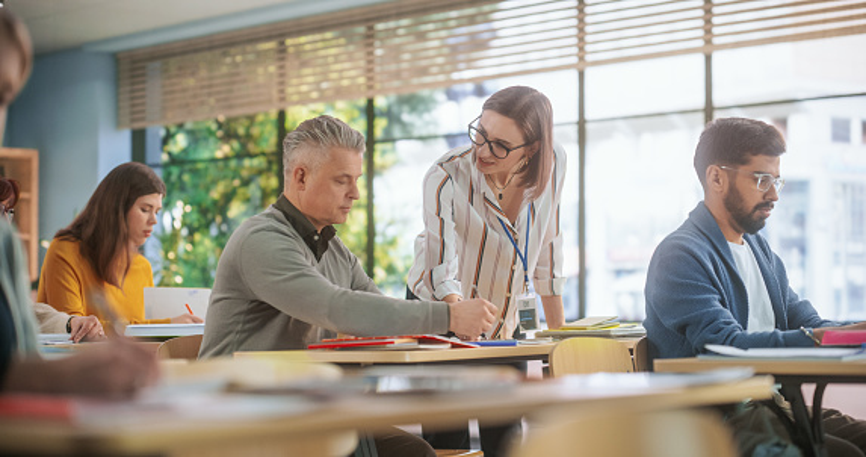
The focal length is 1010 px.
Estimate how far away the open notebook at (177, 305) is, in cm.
421.5
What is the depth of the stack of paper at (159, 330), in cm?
361.7
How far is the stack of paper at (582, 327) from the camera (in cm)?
323.0
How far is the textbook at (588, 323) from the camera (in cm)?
335.0
